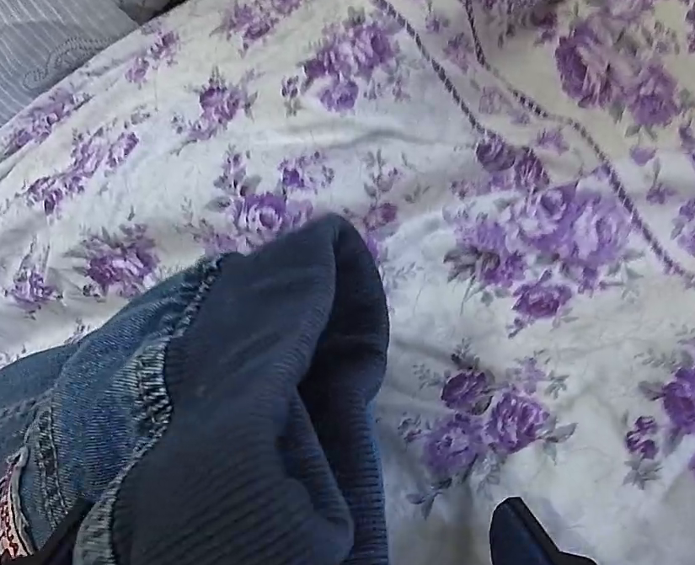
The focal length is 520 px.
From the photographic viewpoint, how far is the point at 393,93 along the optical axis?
0.719ft

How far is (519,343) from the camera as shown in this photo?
6.46 inches

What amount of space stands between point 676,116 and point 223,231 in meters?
0.217

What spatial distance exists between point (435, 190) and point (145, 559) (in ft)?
0.604

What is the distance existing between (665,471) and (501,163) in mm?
147

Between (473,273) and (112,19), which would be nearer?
(473,273)

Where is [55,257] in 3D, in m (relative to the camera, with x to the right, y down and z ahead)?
(-0.164, -0.019, 0.261)

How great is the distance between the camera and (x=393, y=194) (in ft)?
0.714

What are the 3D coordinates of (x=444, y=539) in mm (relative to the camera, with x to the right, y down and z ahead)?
(26, 65, 121)

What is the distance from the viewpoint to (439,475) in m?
0.138

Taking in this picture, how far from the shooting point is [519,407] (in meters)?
0.144

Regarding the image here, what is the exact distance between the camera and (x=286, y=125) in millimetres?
226

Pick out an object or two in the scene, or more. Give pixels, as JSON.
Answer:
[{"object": "jeans", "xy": [149, 464]}]

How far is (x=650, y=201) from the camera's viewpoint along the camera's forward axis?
176 millimetres

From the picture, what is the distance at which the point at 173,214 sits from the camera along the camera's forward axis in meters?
0.236

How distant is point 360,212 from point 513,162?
0.233 feet

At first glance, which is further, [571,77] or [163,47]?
[163,47]

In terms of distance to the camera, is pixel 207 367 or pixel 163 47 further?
pixel 163 47
